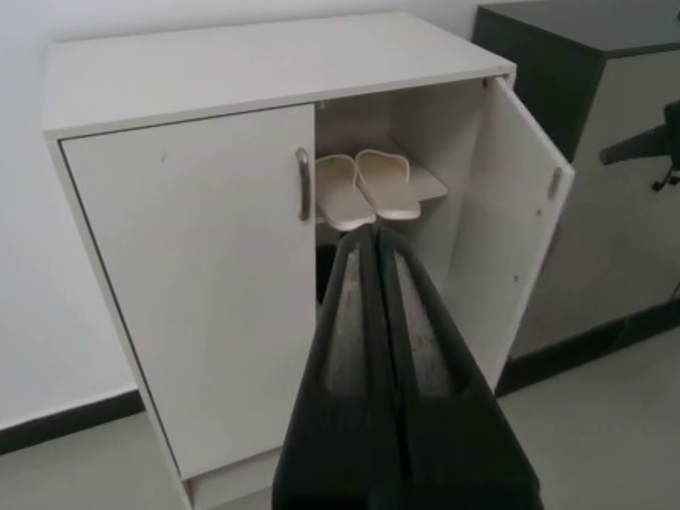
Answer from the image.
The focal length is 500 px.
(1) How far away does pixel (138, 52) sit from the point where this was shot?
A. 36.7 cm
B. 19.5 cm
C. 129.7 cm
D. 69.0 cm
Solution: D.
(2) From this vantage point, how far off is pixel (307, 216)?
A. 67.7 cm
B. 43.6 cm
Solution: A.
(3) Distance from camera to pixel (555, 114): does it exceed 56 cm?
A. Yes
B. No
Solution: A.
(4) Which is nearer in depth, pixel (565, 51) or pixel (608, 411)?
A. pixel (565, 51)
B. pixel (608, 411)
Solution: A.
